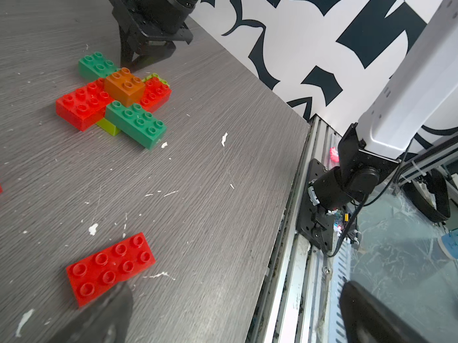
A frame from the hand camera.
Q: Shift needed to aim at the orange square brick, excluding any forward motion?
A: 5 in to the left, 2 in up
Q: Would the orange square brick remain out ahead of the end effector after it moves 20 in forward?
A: No
